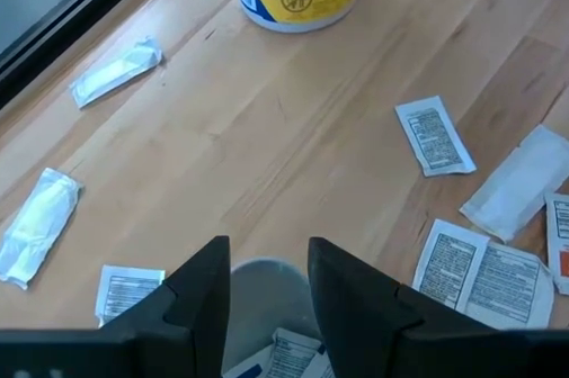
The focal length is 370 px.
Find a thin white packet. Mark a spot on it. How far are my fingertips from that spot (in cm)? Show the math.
Where the fingertips would meet: at (274, 257), depth ≈ 11.0 cm
Thin white packet: at (33, 231), depth ≈ 27.4 cm
Forward = object depth − fingertip depth = 27.4 − 11.0 = 16.4 cm
Right of the fingertips ≈ -16.7 cm
Down from the fingertips ≈ 1.0 cm
Straight-line distance = √(forward² + right² + down²) = √(16.4² + (-16.7)² + 1.0²) = 23.4 cm
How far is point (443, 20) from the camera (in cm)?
29.5
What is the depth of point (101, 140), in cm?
29.9
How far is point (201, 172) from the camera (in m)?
0.28
